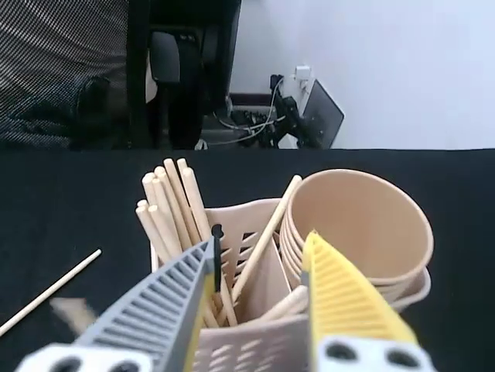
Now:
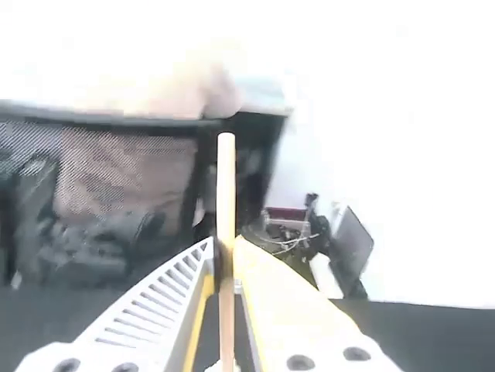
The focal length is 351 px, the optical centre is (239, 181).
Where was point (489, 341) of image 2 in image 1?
[474, 177]
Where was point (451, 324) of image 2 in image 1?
[435, 162]
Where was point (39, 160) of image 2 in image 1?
out of view
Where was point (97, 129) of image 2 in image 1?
out of view
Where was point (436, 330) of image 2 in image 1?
[420, 168]
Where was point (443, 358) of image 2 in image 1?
[427, 192]
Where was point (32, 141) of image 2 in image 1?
out of view
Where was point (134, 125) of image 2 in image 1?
out of view
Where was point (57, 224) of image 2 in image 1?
out of view
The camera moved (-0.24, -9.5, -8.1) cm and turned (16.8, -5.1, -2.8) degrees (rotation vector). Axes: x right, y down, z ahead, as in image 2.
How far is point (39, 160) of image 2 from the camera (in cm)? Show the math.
In image 1: out of view, so can't triangulate
Depth ≈ 65.8 cm
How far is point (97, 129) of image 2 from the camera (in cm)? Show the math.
In image 1: out of view, so can't triangulate
Depth ≈ 64.5 cm
